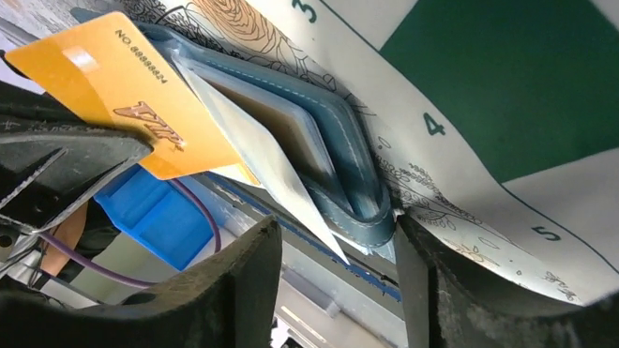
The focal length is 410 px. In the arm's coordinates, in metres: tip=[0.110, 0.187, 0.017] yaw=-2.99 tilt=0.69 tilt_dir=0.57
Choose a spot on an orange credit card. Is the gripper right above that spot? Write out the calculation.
Orange credit card: at (98, 66)
Going straight down, the gripper lands at: (338, 219)
Offset right in the picture: about -0.101 m
Offset up in the picture: about 0.026 m
Picture right, in the arm's axes = (cos(yaw), sin(yaw)) = (cos(-2.99), sin(-2.99)) = (-0.989, -0.151)
Picture up, in the arm's axes = (-sin(yaw), cos(yaw)) = (0.151, -0.989)
Move = offset right * picture right + offset up * picture up = -0.101 * (-0.989, -0.151) + 0.026 * (0.151, -0.989) = (0.104, -0.010) m
Target = tip + move = (0.110, 0.187) + (0.104, -0.010) = (0.214, 0.177) m
Length of the move = sqrt(0.104^2 + (-0.010)^2) = 0.104 m
Lined up (within 0.02 m)? 0.104 >= 0.02, so no
